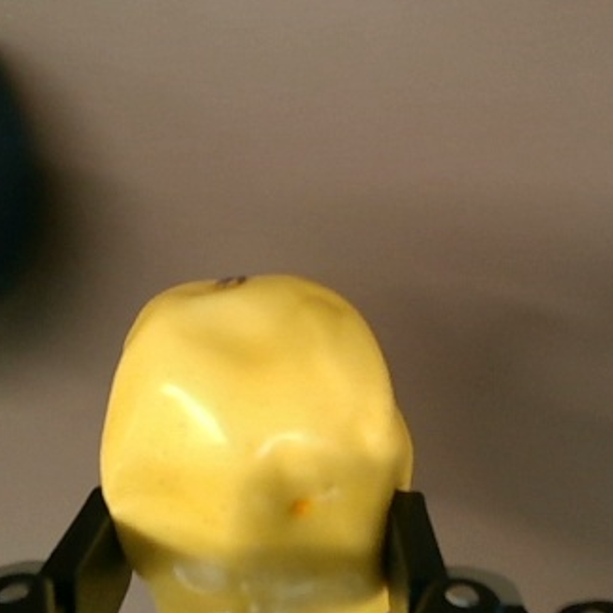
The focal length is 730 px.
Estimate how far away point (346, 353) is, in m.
0.153
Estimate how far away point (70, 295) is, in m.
0.329
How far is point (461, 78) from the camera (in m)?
0.276
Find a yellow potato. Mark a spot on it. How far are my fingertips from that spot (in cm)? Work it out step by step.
Where the fingertips would meet: pixel (262, 527), depth ≈ 16.4 cm
Yellow potato: pixel (257, 442), depth ≈ 13.6 cm
Forward = object depth - fingertip depth = 13.6 - 16.4 = -2.8 cm
Right of the fingertips ≈ 0.1 cm
Down from the fingertips ≈ -2.6 cm
Distance = √(forward² + right² + down²) = √((-2.8)² + 0.1² + (-2.6)²) = 3.8 cm
